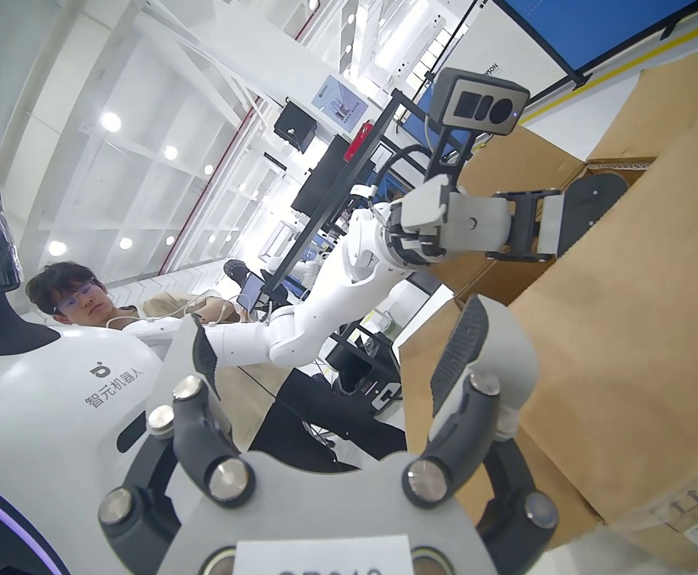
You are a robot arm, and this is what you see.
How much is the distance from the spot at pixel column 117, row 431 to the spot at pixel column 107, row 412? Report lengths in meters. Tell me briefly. 0.025 metres
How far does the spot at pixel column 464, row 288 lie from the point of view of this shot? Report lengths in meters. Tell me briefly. About 0.399 metres from the camera.
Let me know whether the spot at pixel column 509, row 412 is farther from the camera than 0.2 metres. No
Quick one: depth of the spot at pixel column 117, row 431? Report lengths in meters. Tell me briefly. It's about 0.280 metres away.
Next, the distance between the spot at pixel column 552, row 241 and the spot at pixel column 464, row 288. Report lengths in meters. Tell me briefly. I'd say 0.222 metres.
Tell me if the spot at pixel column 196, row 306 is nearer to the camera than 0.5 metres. No
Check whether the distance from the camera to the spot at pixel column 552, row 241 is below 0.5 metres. Yes
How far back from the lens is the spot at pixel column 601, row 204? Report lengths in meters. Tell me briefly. 0.163 metres from the camera.
